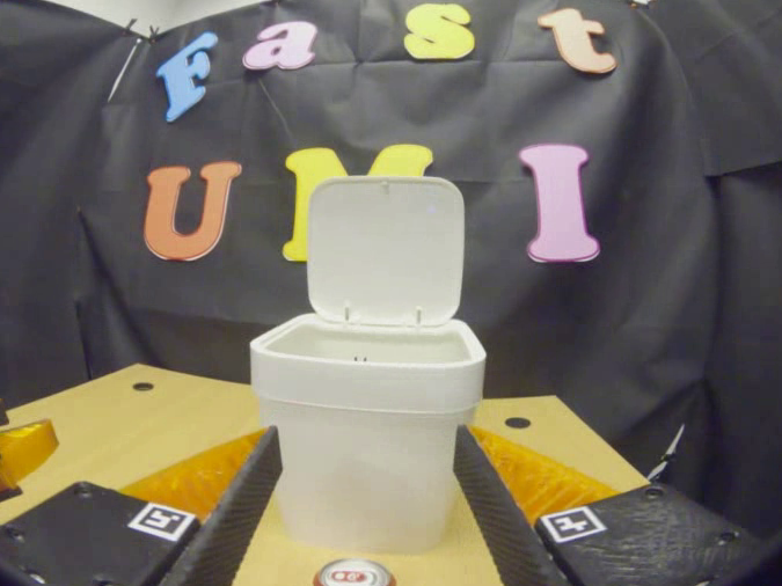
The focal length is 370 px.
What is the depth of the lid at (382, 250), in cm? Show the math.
True size ~ 18.9 cm
Edge pixels: (308, 248), (462, 253)
Size in the image = sqrt((462 - 308)**2 + (253 - 248)**2) = 154 px
Depth = focal length * true size / size in the image = 370 * 18.9 / 154 = 45.4 cm
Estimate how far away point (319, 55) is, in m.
0.877
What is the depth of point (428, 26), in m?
0.819
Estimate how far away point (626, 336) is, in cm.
70.8
